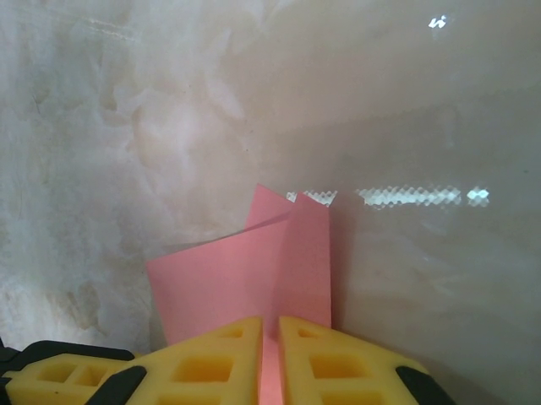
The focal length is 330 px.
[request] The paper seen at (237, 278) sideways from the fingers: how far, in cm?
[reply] left 1.1 cm
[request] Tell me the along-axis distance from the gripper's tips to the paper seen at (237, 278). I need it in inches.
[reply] 0.5 in
